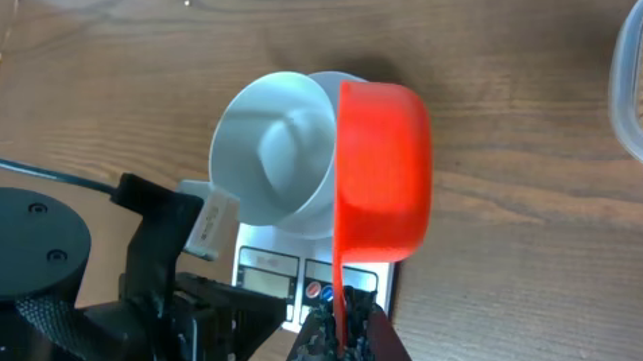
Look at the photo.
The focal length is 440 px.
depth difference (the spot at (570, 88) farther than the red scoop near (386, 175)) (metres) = 0.211
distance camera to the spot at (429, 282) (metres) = 0.327
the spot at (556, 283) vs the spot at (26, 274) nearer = spot at (26, 274)
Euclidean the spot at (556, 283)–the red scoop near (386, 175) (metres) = 0.246
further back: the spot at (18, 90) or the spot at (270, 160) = spot at (18, 90)
